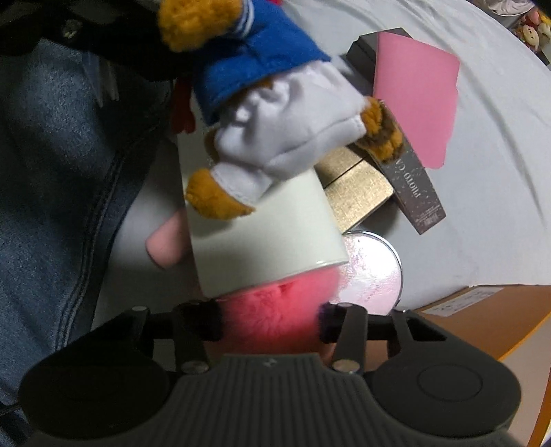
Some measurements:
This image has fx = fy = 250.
- Of point 437,254 and point 243,324, is the latter farther from the camera?
- no
- How far does point 393,414 lie from the point of view of this shot? Spell it out.
- four centimetres
- is point 366,71 more distant from the lens than point 371,393
- yes
- Range to point 180,337? Spell it out.
- seven centimetres
- What distance is point 256,379 from the camera at? Spell it out.
- five centimetres
